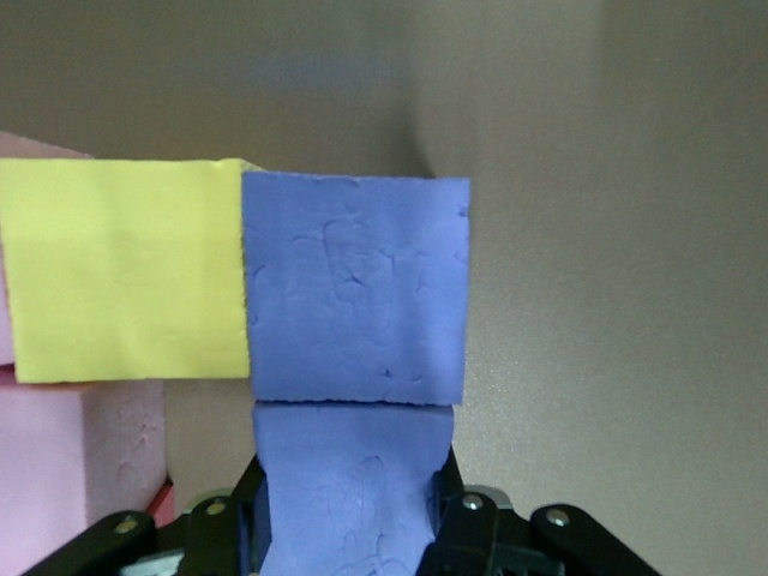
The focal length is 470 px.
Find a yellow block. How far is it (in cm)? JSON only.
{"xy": [124, 249], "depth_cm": 11.8}
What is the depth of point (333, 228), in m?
0.120
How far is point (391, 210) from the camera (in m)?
0.120
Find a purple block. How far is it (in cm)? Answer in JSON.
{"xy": [355, 261], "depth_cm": 12.1}
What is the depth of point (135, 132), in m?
0.174
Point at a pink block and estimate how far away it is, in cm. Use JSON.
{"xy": [81, 444], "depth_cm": 12.8}
